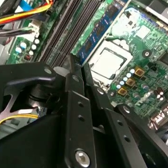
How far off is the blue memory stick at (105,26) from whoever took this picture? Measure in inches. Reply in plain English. The blue memory stick at (105,26) appears at a camera distance of 6.2 inches.
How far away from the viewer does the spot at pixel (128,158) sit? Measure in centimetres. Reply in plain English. The depth of the spot at pixel (128,158) is 7.6 centimetres.
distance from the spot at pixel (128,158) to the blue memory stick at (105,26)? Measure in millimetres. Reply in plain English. Measured point to point, the spot at pixel (128,158) and the blue memory stick at (105,26) are 112 millimetres apart.
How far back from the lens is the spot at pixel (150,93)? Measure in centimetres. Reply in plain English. The spot at pixel (150,93) appears at a camera distance of 29.0 centimetres.
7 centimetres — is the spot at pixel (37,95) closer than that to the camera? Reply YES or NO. NO
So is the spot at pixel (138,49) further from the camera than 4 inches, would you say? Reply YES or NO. YES
